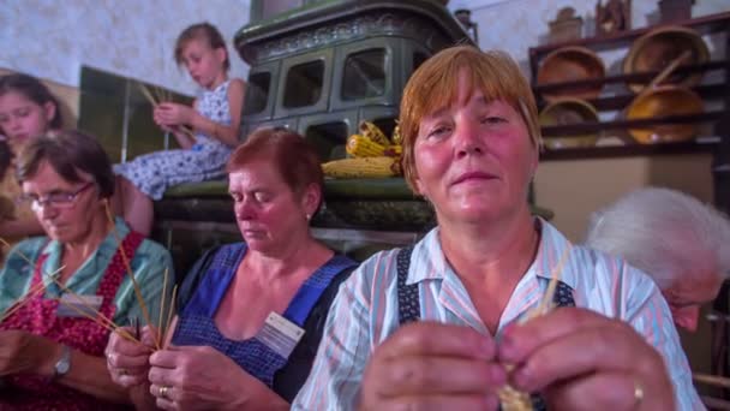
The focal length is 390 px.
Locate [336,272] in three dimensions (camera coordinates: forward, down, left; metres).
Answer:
(0.95, 0.16, 0.07)

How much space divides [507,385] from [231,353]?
69 centimetres

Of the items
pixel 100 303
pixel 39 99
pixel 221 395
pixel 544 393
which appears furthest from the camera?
pixel 39 99

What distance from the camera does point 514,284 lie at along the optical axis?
0.58 meters

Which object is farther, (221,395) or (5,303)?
(5,303)

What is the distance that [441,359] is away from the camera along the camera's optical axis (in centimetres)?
36

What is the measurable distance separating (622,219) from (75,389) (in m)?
1.38

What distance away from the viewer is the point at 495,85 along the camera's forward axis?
1.84 feet

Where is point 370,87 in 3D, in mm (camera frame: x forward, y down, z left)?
(1656, -508, -23)

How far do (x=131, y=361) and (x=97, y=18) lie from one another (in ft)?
6.27

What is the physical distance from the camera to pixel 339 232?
4.17 feet

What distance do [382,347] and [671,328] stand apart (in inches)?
15.2

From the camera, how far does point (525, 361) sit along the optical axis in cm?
36

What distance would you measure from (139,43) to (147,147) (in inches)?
22.1

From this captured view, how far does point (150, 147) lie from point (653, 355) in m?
2.48

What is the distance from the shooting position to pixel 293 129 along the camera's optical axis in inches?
63.6

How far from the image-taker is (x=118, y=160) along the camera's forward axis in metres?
2.12

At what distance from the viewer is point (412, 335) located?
1.22ft

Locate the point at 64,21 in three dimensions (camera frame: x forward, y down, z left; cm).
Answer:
(184, -88, 143)

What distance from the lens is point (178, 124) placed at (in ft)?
6.00

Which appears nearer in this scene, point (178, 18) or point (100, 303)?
point (100, 303)

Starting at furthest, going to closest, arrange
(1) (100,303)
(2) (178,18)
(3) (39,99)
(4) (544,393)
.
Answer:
(2) (178,18)
(3) (39,99)
(1) (100,303)
(4) (544,393)

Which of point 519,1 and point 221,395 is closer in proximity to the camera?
point 221,395
